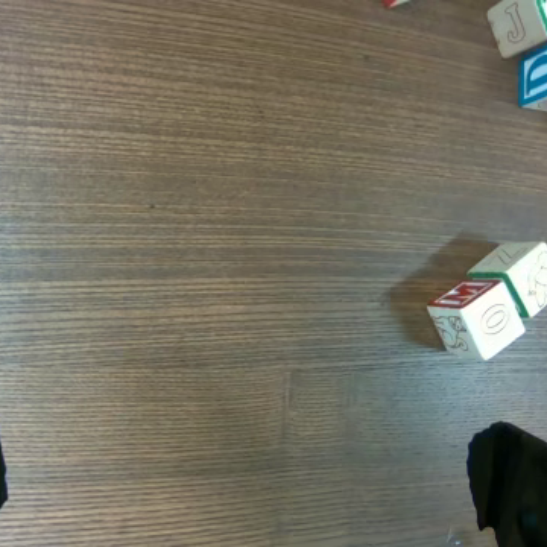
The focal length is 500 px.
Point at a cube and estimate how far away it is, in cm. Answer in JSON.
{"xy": [473, 312], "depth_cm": 24.3}
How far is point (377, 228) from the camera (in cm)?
26.2
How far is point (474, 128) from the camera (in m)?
0.281
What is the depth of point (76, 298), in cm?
22.0
